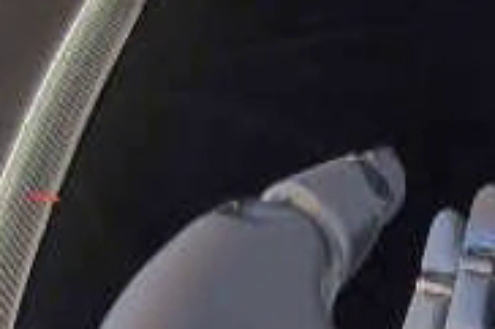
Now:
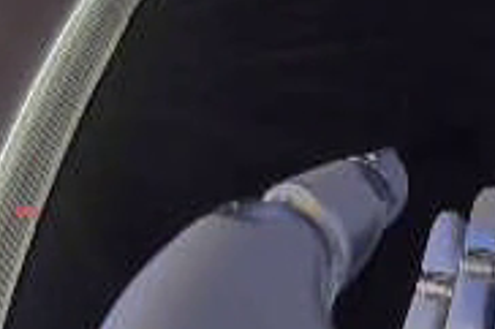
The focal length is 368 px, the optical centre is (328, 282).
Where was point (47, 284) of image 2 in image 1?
[62, 267]
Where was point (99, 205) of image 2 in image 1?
[114, 189]
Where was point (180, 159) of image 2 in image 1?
[195, 144]
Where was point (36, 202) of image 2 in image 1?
[52, 185]
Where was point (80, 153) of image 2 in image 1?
[94, 138]
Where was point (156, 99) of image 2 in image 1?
[170, 84]
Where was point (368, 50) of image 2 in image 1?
[383, 38]
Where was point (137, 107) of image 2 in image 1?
[151, 92]
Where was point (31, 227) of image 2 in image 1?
[46, 210]
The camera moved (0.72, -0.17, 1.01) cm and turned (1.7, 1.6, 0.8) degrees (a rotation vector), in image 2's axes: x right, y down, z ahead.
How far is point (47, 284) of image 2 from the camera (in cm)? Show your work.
Match in image 1: (62, 267)
Lens distortion: too large to triangulate
Depth ≈ 90.1 cm
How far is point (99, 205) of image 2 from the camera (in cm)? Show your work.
Match in image 1: (114, 189)
Lens distortion: too large to triangulate
Depth ≈ 91.7 cm
